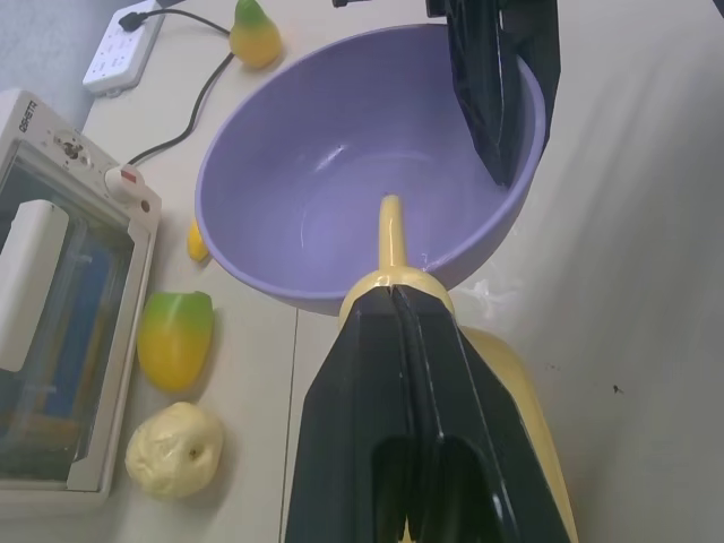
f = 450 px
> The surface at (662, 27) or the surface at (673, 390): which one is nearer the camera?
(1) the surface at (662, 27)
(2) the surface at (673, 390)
2
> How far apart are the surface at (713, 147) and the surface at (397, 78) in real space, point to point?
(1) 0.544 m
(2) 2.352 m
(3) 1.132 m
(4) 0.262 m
4
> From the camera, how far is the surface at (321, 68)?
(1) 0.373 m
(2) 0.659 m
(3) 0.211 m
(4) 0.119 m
3
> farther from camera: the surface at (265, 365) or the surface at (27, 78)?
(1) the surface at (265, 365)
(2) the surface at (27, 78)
2
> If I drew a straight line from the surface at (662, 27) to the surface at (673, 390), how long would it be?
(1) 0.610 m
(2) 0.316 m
2
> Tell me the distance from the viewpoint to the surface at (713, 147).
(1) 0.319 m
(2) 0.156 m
1
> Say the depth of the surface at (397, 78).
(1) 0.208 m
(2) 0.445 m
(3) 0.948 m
1
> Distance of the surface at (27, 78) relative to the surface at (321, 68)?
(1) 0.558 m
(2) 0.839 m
1
